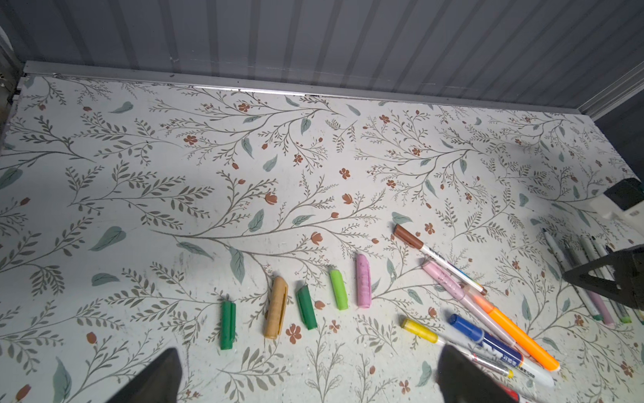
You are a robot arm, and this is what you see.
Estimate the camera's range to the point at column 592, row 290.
382 millimeters

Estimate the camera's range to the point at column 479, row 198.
441 millimeters

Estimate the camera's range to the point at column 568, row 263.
432 millimeters

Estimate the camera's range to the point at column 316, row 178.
364 millimeters

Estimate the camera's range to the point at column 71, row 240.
241 millimeters

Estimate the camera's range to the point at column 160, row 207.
282 millimeters

